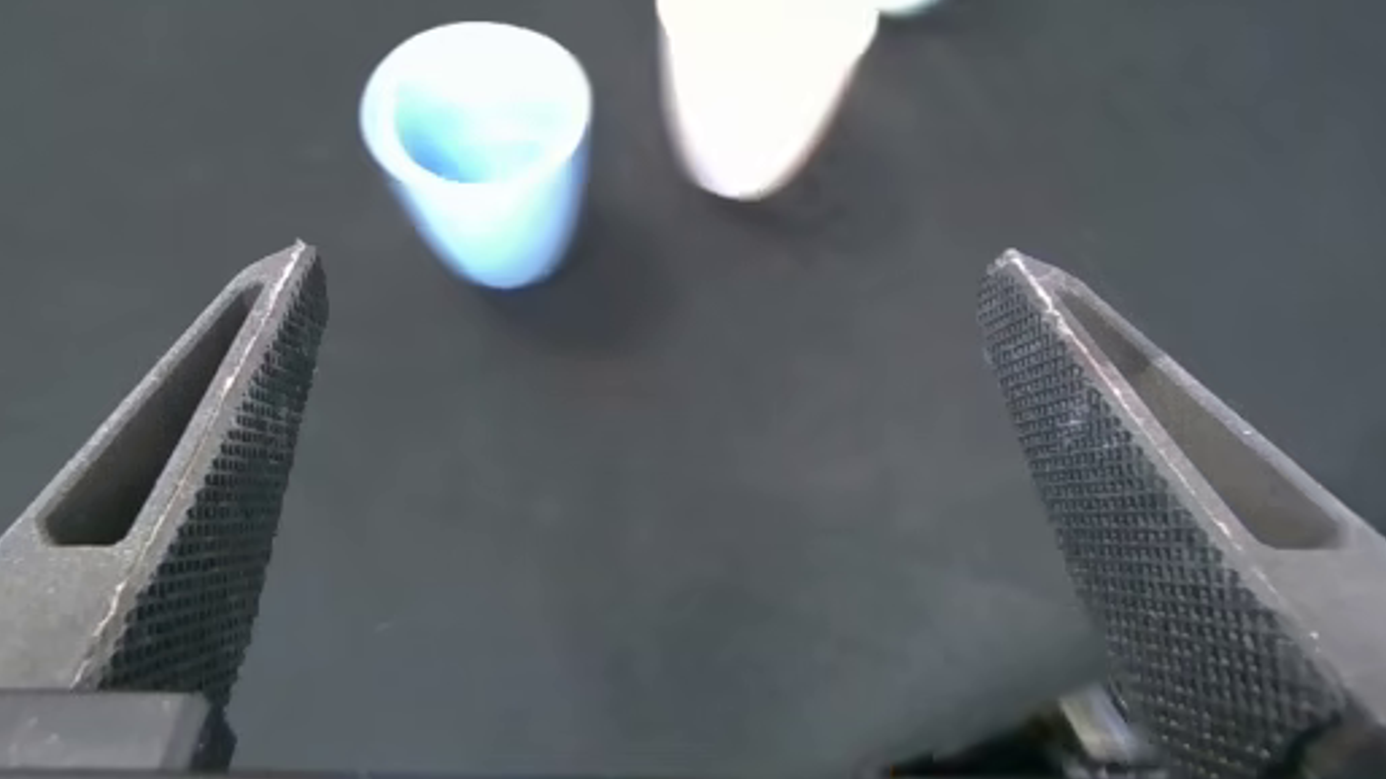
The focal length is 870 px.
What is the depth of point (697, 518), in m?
0.357
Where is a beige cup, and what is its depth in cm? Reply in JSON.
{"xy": [764, 1], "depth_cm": 36.9}
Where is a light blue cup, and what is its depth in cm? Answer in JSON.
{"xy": [475, 103], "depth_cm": 36.6}
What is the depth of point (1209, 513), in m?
0.083
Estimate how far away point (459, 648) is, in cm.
34.0
